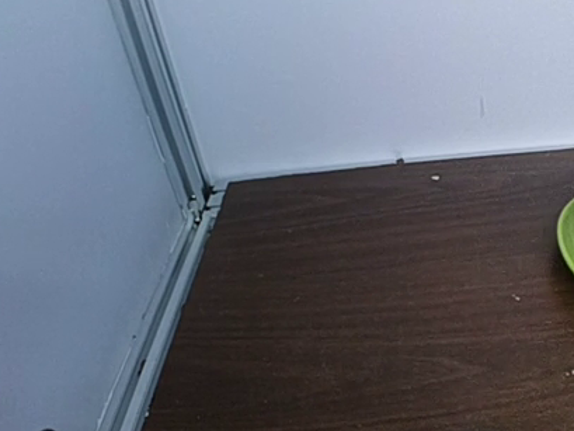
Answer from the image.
line length the surface at (244, 197) to the surface at (305, 145) (inches) = 3.5
the surface at (305, 145) depth value (inches) = 19.2
the surface at (427, 94) distance from viewpoint (inches) = 17.4
3D dist the surface at (327, 393) to the surface at (7, 13) (inches) = 12.1
far object the surface at (327, 393) vs the surface at (244, 197) = surface at (244, 197)
depth at the surface at (528, 56) (inches) = 16.0
